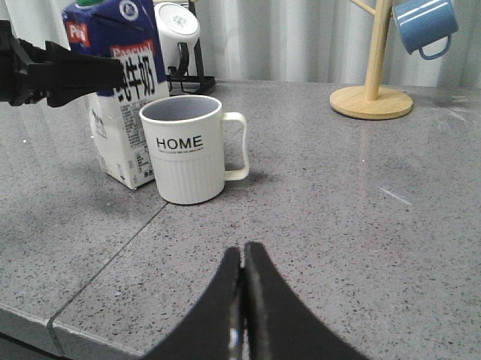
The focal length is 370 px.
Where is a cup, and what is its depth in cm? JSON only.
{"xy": [188, 150], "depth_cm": 35.9}
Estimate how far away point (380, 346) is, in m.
0.240
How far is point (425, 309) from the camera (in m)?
0.262
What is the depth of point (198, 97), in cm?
39.7
